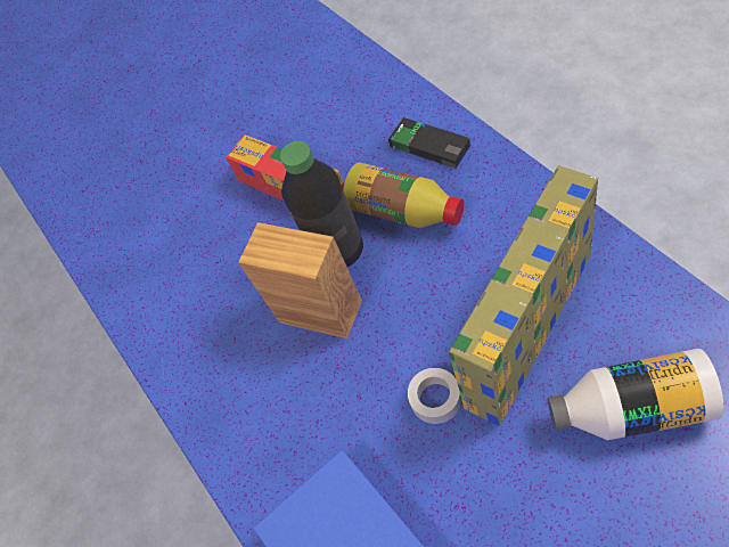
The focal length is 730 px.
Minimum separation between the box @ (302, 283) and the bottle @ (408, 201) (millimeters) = 95
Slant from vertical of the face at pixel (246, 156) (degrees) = 90
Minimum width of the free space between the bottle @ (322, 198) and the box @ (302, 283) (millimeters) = 29
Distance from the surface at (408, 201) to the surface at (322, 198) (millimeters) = 112
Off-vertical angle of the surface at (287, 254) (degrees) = 90
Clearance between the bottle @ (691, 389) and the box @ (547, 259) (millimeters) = 32
